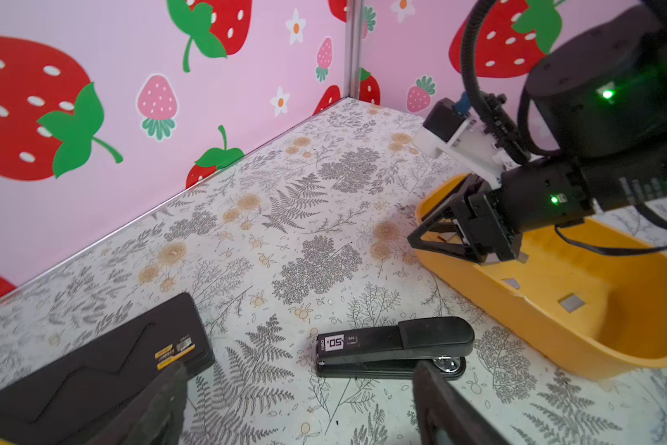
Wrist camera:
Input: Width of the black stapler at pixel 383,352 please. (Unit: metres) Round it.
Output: 0.06
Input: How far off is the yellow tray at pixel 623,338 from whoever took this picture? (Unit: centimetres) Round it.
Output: 28
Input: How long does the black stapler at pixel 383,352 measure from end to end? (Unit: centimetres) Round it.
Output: 14
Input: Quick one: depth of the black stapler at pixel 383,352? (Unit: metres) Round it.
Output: 0.26
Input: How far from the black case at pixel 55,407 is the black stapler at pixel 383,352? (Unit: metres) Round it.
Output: 0.31
